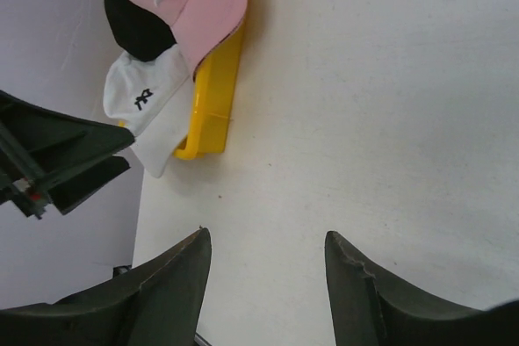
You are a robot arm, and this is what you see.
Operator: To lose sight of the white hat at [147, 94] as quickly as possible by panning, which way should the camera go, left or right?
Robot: right
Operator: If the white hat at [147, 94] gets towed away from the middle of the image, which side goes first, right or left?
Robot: left
